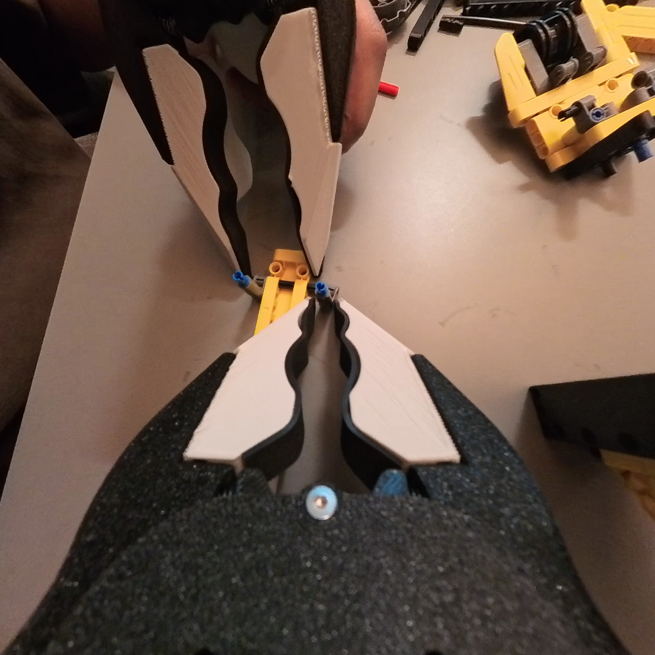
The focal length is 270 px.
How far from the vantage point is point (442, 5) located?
0.653ft

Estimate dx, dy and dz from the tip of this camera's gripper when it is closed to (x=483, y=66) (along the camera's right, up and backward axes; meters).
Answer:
(0.104, 0.159, -0.030)

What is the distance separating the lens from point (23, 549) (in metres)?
0.146

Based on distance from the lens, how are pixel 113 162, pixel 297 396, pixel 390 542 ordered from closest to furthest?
pixel 390 542, pixel 297 396, pixel 113 162

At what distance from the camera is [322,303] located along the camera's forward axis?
0.154 m

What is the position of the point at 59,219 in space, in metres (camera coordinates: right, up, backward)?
(-0.196, 0.079, -0.201)

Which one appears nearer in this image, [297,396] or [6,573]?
[297,396]

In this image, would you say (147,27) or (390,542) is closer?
(390,542)

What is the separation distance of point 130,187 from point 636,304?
31.3cm

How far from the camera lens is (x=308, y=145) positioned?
0.386 ft

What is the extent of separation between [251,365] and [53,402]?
0.523 feet

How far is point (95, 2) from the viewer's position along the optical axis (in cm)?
21.8

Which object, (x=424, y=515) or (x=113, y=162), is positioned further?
(x=113, y=162)

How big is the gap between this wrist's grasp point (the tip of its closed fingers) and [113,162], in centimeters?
19.7

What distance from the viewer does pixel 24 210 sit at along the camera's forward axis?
0.617ft

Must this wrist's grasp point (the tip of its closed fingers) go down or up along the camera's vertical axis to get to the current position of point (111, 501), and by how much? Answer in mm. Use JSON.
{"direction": "down", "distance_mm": 50}

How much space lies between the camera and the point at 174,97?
0.381 feet

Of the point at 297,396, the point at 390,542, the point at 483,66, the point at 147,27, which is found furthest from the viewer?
the point at 483,66

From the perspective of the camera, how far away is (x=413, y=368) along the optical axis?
8.9cm

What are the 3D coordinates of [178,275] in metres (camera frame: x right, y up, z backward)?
(-0.094, 0.033, -0.174)

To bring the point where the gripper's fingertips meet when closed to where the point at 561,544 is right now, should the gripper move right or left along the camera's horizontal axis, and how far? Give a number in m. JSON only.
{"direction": "right", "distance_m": 0.043}

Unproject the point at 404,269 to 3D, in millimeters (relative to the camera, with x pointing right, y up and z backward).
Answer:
(44, 33, -157)

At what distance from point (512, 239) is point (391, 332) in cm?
8.6

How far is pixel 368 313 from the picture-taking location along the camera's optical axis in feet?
0.505

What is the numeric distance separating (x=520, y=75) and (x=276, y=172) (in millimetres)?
147

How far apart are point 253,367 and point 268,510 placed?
0.046 meters

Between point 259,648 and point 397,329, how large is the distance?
129 mm
